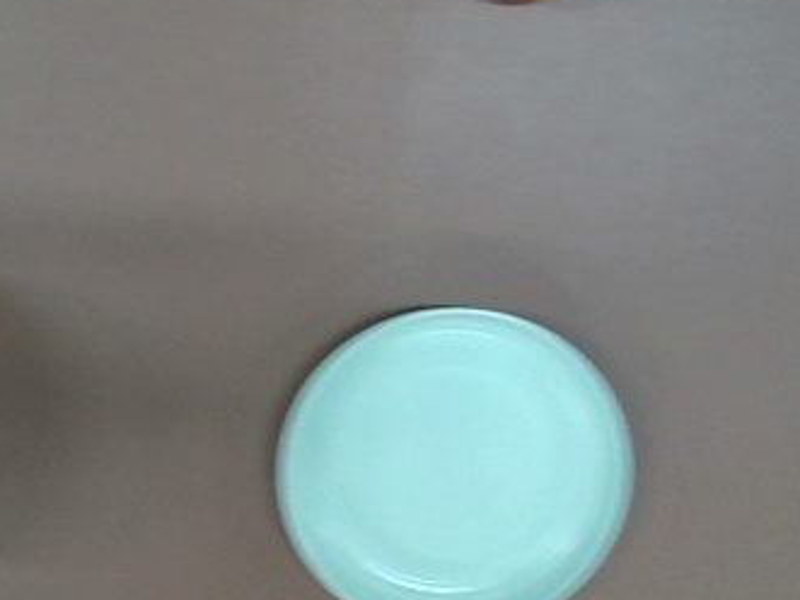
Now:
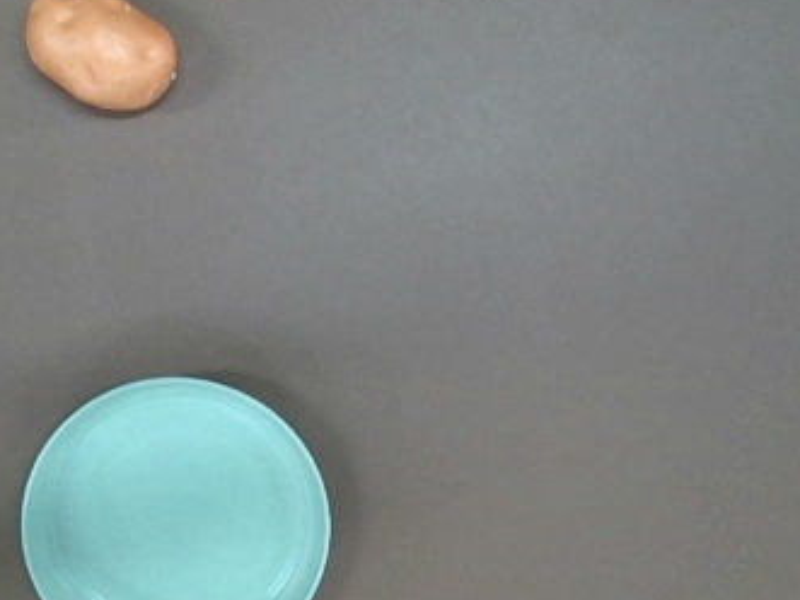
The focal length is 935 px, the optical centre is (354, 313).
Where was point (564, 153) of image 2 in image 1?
out of view
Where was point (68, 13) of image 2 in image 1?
out of view
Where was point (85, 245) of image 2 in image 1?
[423, 139]
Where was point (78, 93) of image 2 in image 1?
out of view
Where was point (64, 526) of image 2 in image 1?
[325, 444]
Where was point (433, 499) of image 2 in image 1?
[724, 504]
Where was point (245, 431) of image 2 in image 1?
[548, 386]
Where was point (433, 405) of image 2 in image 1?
[755, 403]
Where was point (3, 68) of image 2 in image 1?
out of view
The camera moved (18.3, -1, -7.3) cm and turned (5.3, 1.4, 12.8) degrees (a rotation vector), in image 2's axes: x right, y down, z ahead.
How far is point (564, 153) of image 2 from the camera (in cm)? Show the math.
Match in image 1: out of view, so can't triangulate
Depth ≈ 61.3 cm
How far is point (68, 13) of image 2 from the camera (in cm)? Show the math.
Match in image 1: out of view, so can't triangulate
Depth ≈ 54.0 cm
